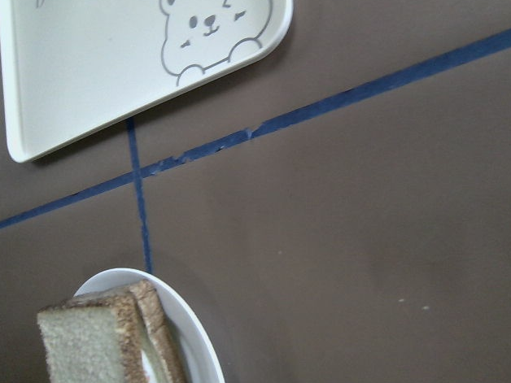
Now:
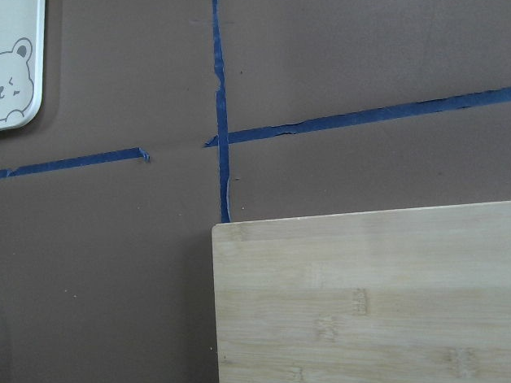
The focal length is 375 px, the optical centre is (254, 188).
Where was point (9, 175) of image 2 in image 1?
[249, 137]
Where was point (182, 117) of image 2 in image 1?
out of view
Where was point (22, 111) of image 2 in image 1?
[256, 38]
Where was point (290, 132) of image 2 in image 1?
out of view
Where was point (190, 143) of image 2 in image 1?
out of view
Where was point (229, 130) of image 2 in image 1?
out of view
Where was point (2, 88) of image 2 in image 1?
[212, 17]
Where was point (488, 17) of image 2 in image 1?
out of view
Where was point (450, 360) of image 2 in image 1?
out of view
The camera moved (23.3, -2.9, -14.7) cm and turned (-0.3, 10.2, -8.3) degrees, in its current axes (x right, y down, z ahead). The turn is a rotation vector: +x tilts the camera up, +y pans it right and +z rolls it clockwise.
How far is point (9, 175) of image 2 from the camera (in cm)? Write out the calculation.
In image 1: (249, 137)
Lens distortion: small
Corrected for the turn = (249, 137) rotated by (0.3, -10.2, 8.3) degrees = (189, 129)
Shift in x = 189 - 9 = 180 px
Pixels from centre = 189 - 254 = -65 px
Depth = (focal length × move right - pixels from centre × move ahead) / shift = (375 × 23.3 - (-65) × (-14.7)) / 180 = (8737.5 - 955.5) / 180 = 7782 / 180 = 43.2 cm
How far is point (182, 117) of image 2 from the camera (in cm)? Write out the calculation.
In image 1: out of view, so can't triangulate
Estimated depth ≈ 35.5 cm
